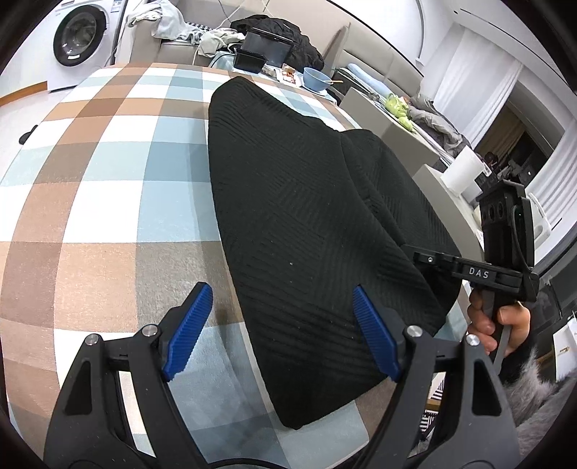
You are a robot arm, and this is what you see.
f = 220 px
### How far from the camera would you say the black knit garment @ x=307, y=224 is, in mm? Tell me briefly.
The black knit garment @ x=307, y=224 sits 163 millimeters from the camera.

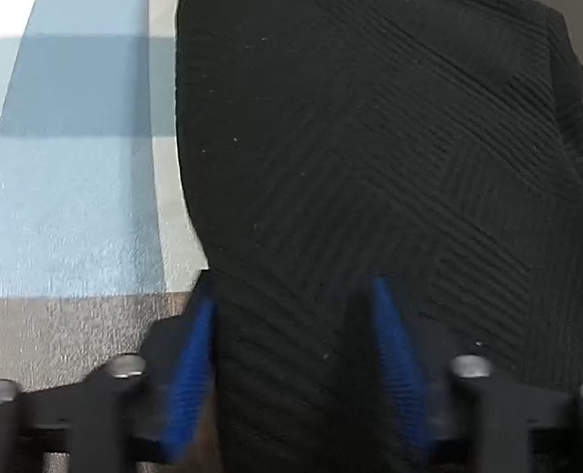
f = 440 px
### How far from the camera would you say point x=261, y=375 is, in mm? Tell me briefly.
Point x=261, y=375 sits 128 millimeters from the camera.

